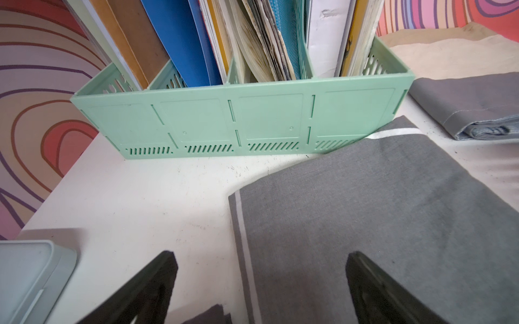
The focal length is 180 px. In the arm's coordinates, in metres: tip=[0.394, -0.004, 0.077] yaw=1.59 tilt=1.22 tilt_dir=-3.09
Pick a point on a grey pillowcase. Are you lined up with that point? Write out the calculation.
Grey pillowcase: at (365, 211)
Spot straight below the gripper: (265, 282)
Offset right in the image ~ 0.087 m
Offset up in the image ~ 0.047 m
Image right, in the arm's axes = (cos(yaw), sin(yaw)) = (cos(1.59), sin(1.59)) = (-0.019, 1.000)
Image up, in the arm's axes = (-sin(yaw), cos(yaw)) = (-1.000, -0.019)
Move = offset right * image right + offset up * image up = 0.087 * (-0.019, 1.000) + 0.047 * (-1.000, -0.019) = (-0.049, 0.086) m
New position = tip + move = (0.394, -0.004) + (-0.049, 0.086) = (0.345, 0.082) m
Length of the move = sqrt((-0.049)**2 + 0.086**2) = 0.099 m
Lined up (within 0.02 m)? 0.099 >= 0.02, so no
